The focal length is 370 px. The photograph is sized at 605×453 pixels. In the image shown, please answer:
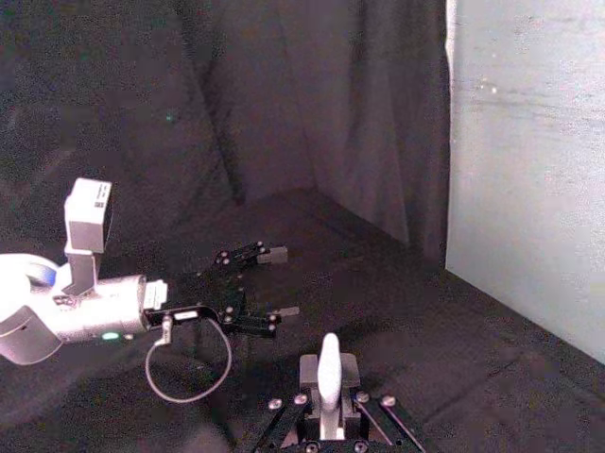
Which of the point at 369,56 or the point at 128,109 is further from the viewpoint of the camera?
the point at 369,56

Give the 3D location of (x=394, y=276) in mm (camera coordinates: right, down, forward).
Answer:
(136, 74, 547)

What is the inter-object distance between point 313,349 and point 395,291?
14.8cm

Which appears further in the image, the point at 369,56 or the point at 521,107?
the point at 369,56

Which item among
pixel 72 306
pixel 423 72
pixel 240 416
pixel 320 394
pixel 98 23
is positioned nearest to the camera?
pixel 320 394

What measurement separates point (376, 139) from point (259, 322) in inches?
23.91

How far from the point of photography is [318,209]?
0.783m

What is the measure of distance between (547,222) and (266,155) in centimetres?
58.1

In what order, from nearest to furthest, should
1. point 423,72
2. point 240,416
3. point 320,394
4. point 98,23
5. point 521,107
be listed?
1. point 320,394
2. point 240,416
3. point 98,23
4. point 521,107
5. point 423,72

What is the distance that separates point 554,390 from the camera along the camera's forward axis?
1.172 ft

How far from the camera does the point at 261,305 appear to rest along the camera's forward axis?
0.538m

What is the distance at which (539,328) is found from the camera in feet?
1.386

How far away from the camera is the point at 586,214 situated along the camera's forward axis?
631 mm

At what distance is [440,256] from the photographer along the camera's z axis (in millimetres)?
967

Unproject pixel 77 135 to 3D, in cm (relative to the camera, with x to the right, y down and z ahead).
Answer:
(-41.3, -16.9, 68.1)

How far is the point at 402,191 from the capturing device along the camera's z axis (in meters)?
0.902

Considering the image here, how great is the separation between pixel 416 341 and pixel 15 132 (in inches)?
29.03

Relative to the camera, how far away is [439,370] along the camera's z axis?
39.9cm

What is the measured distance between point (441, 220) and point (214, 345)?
0.643 meters

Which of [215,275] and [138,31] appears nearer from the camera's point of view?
[215,275]

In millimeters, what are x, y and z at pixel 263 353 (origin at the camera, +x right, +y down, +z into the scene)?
(-48, 156, 458)

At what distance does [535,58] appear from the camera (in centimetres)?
61.8

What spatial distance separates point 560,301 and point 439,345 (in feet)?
1.545
